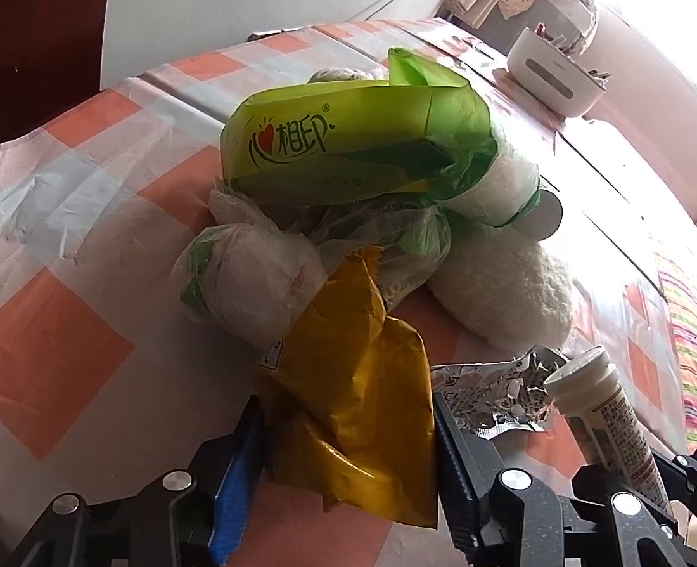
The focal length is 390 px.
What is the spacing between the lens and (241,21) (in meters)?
0.533

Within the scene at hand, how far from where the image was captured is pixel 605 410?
0.403ft

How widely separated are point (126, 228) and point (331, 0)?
32.19 inches

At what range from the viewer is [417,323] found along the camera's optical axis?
0.185 m

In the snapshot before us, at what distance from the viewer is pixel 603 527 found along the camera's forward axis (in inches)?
2.29

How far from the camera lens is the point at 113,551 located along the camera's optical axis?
56 mm

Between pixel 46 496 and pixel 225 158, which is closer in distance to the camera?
pixel 46 496

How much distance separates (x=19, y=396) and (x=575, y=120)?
99.7 cm

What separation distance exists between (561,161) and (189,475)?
561mm

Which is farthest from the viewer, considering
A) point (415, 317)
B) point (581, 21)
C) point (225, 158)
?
point (581, 21)

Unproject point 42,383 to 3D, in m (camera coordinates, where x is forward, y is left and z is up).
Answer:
(0.101, 0.106, -0.032)

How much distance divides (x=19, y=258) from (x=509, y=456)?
237 millimetres

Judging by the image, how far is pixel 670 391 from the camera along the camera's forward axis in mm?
273

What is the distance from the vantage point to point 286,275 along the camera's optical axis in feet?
0.376

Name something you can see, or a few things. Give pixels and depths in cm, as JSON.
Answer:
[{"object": "green tissue pack", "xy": [342, 148], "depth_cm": 12.2}, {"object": "checked tablecloth", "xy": [45, 352], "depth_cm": 10.7}, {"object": "torn foil wrapper", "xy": [494, 395], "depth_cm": 15.3}, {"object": "crumpled yellow packet", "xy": [348, 395], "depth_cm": 9.4}]

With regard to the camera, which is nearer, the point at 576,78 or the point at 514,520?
the point at 514,520

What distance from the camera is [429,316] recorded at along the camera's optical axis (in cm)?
19.1

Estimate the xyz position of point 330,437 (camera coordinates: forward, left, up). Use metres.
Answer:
(0.093, 0.005, -0.039)
